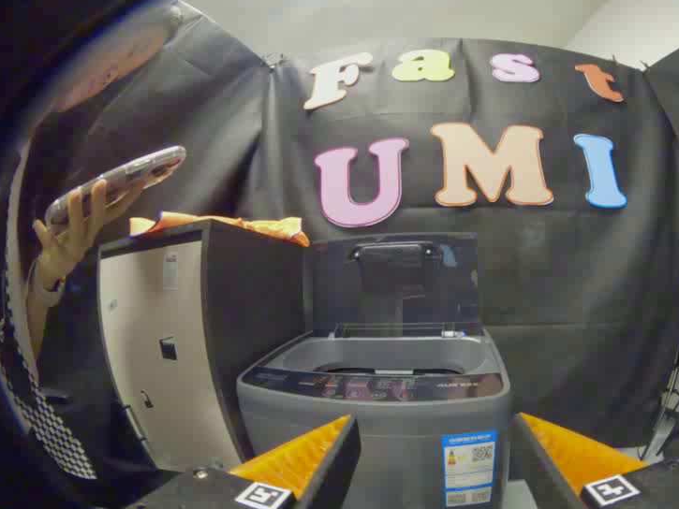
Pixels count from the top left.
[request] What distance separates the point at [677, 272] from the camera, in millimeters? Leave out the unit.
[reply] 524
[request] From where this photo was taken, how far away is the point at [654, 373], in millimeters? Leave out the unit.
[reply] 512
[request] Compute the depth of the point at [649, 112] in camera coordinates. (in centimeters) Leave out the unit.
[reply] 57.4
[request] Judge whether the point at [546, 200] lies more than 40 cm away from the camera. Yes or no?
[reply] yes
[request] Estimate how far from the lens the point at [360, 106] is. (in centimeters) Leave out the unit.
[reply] 94.6
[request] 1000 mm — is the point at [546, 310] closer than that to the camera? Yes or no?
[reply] yes
